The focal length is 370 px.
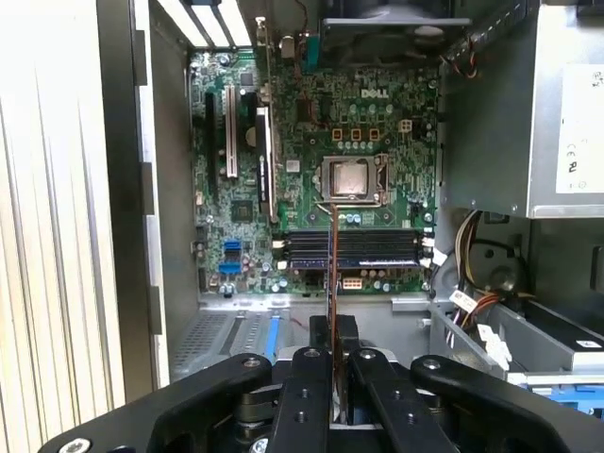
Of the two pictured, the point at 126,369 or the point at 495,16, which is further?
the point at 495,16

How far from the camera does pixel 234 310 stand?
399 millimetres

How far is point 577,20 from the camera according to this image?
0.734 ft

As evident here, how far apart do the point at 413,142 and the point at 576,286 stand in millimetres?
191

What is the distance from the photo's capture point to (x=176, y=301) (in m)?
0.329

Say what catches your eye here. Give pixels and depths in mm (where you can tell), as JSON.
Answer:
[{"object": "processor socket", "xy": [351, 178], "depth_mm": 372}, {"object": "green board", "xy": [377, 142], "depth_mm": 373}, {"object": "ram", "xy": [331, 264]}]

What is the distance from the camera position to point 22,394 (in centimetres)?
41.5

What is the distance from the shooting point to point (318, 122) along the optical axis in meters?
0.370

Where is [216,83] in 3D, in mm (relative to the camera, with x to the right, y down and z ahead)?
(-84, -144, 364)

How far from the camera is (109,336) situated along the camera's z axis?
1.333 ft

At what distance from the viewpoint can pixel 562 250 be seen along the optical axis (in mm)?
338

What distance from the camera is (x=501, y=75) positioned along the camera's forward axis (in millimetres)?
266

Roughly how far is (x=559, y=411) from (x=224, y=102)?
1.155ft

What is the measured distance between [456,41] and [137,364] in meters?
0.302

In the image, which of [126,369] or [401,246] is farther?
[401,246]

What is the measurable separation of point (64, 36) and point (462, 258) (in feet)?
1.516

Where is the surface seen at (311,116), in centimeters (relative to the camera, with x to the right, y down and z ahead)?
(0.9, -11.3, 37.0)

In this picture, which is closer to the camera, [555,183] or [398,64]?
[555,183]
